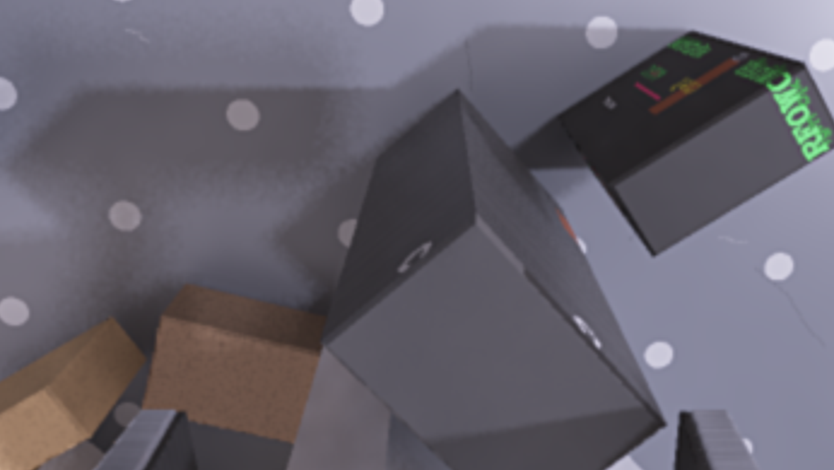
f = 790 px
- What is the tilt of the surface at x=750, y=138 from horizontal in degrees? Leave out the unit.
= 0
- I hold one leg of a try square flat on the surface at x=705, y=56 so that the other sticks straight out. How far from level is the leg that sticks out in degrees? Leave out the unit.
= 0
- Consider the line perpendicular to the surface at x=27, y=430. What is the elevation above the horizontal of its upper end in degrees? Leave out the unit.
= 90
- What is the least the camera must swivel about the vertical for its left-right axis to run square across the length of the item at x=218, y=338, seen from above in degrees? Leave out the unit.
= 79
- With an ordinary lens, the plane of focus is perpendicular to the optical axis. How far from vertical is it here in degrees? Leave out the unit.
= 70
